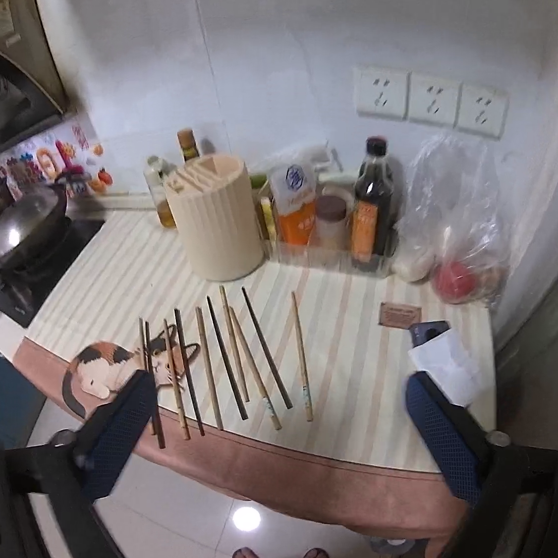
Measure the width of the beige holder at (209, 192) from the image. Reply in plain English.
14 cm
Calculate the distance from the light wooden chopstick at (253, 368) to the beige holder at (209, 192). Reply in plain English.
~28 cm
